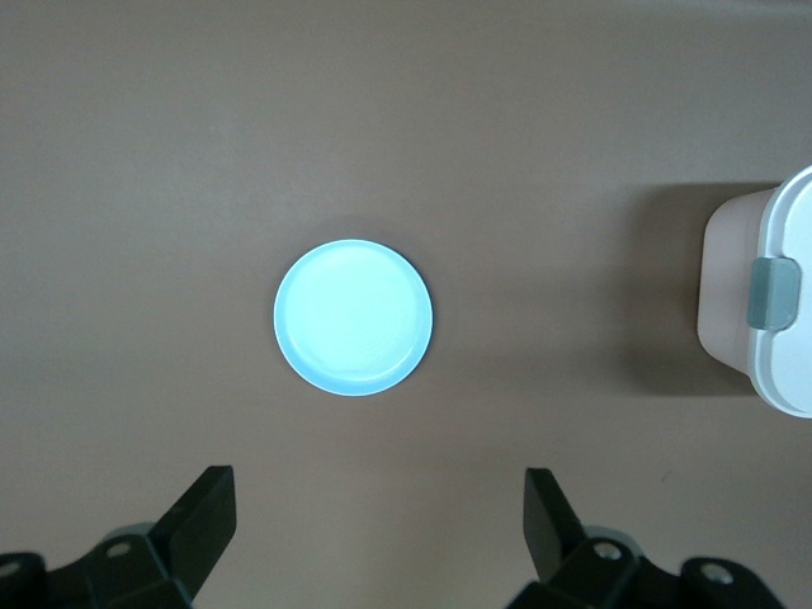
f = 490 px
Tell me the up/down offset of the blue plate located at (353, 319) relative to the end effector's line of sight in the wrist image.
Up by 1.4 centimetres

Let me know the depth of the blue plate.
58.9 centimetres

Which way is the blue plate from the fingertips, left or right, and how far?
Left by 5.8 centimetres

